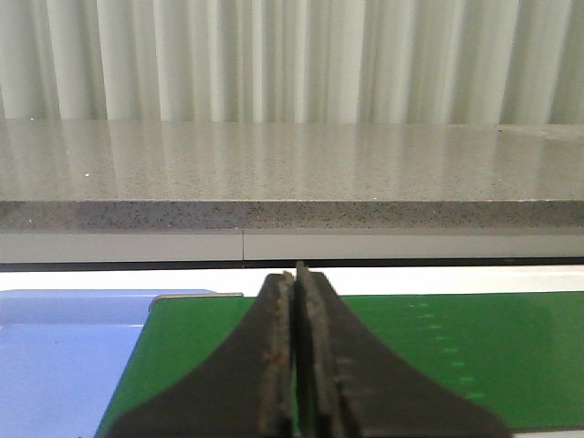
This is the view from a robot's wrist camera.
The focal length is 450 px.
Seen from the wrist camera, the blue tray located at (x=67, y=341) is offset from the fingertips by 0.21 meters to the left.
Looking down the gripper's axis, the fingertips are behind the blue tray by 0.27 meters.
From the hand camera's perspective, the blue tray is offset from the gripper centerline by 0.21 meters down.
